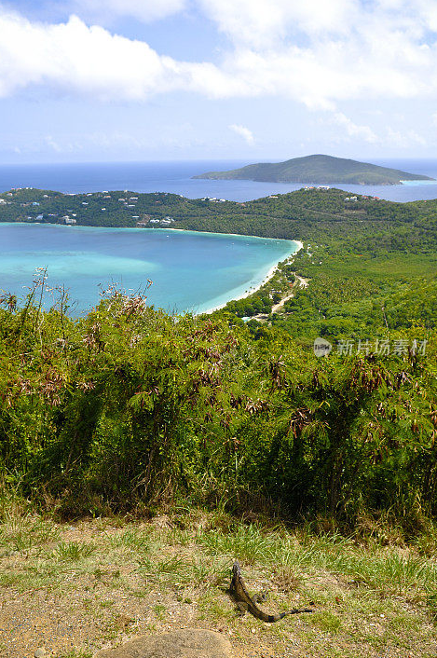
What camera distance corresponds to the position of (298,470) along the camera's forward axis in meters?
3.30

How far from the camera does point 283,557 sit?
2.64 metres

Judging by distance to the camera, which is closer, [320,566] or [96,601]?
[96,601]

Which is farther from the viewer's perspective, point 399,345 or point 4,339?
point 4,339

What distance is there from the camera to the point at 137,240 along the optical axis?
65813 mm

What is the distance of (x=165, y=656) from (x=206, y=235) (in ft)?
235

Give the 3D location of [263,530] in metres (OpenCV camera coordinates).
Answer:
(0.29, 1.33, 3.07)

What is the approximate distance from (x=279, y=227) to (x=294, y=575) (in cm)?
7096

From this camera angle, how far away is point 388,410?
2.78 m

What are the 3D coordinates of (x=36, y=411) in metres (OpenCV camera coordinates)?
(-1.23, 0.56, 3.18)

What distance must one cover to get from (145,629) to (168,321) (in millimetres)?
2008

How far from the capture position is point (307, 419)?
296 centimetres

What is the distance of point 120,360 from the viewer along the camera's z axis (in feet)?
9.62

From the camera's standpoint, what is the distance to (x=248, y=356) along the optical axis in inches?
205

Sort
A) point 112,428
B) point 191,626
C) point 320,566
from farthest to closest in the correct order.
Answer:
point 112,428, point 320,566, point 191,626

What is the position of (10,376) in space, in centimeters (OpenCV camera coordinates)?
(-132, 30, 298)

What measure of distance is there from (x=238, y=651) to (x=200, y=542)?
935mm

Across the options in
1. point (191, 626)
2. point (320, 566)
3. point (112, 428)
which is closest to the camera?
point (191, 626)

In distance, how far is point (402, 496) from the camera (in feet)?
10.5

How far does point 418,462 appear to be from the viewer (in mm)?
3168

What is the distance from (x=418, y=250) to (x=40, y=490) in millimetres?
56582

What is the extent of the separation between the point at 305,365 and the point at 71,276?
44.4 m

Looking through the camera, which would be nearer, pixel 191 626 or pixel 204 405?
pixel 191 626
